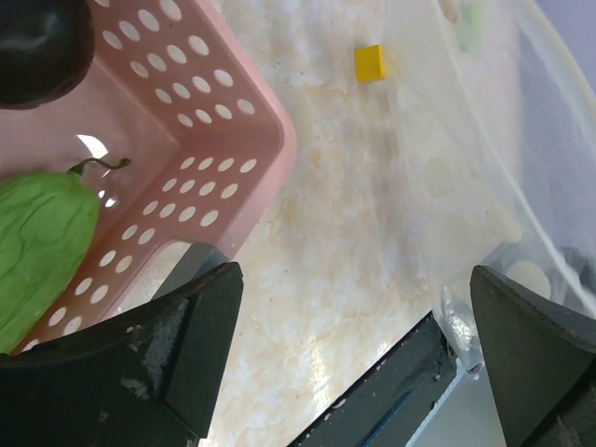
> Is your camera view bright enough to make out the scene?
Yes, the scene is lit well enough to make out the main objects.
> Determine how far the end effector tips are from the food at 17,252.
about 117 mm
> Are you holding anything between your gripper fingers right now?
No, the gripper's fingers are apart with nothing held between them.
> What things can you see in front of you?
A pink basket, a green vegetable, a dark rounded object, a small yellow block and a translucent plastic bag or sheet.
